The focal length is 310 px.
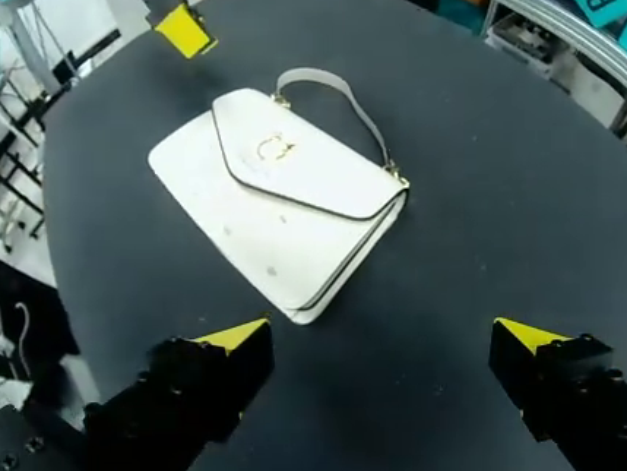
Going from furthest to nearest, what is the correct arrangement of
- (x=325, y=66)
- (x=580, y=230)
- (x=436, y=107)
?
(x=325, y=66) > (x=436, y=107) > (x=580, y=230)

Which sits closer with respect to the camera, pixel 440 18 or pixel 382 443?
pixel 382 443

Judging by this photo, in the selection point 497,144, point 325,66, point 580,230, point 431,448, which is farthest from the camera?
point 325,66

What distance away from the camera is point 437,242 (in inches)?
9.77

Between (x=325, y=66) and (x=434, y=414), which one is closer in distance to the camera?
(x=434, y=414)

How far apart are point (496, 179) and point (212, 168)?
0.264 meters

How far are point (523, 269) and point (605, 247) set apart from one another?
118mm

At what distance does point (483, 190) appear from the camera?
26.1 centimetres

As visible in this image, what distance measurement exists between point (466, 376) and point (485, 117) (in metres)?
0.278

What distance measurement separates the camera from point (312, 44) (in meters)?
0.383

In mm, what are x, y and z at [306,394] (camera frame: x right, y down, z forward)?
(-11, 121, 216)

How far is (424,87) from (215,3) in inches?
19.78

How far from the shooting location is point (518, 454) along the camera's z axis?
16.5 cm

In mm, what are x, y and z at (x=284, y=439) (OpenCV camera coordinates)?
(-32, 158, 204)

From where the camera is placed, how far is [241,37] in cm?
41.6

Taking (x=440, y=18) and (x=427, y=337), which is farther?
(x=440, y=18)

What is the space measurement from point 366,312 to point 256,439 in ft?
0.460

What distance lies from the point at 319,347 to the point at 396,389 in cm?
6.7

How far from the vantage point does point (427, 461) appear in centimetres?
18.0

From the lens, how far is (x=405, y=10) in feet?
1.347

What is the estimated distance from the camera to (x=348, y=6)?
42.9 cm

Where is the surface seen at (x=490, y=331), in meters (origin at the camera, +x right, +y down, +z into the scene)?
(0.137, 0.081, 0.211)

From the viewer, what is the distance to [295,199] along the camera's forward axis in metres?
0.215
